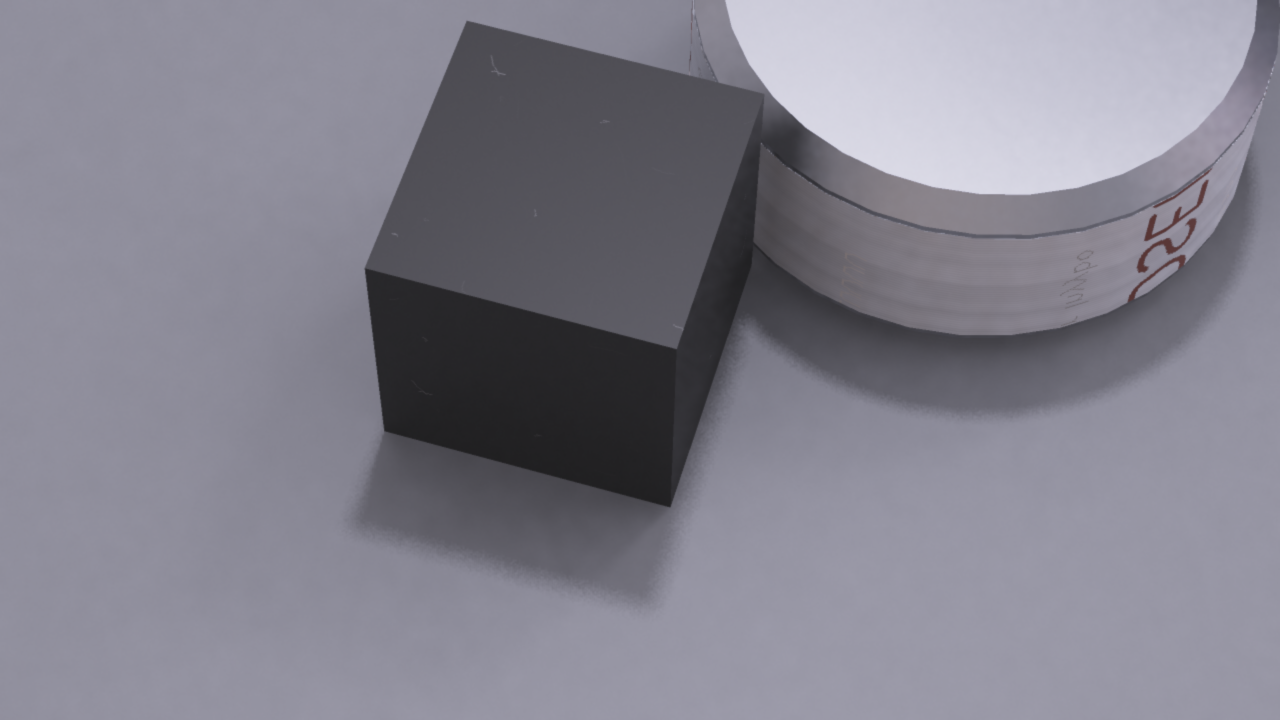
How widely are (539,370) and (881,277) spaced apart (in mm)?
55

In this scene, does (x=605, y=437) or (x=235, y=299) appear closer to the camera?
(x=605, y=437)

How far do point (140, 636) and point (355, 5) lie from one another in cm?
11.3

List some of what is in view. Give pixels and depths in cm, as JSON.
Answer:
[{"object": "cube", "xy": [565, 261], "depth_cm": 41.0}]

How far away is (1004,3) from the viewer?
443 mm

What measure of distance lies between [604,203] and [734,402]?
47 mm

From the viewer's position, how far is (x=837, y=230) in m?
0.437

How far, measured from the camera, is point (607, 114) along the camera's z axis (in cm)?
42.3

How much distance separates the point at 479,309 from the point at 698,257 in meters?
0.030

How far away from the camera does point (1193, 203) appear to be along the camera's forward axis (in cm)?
44.0

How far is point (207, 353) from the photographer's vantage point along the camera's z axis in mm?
452

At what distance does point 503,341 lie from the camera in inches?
16.32

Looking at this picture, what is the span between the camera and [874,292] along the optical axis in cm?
44.6

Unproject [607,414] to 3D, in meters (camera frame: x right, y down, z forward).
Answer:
(-0.004, 0.007, 0.423)

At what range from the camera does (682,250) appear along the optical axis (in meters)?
0.411

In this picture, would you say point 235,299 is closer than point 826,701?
No

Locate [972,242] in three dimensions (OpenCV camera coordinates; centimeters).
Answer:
(4.6, -1.6, 42.9)

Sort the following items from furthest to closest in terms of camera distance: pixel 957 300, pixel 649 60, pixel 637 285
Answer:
1. pixel 649 60
2. pixel 957 300
3. pixel 637 285
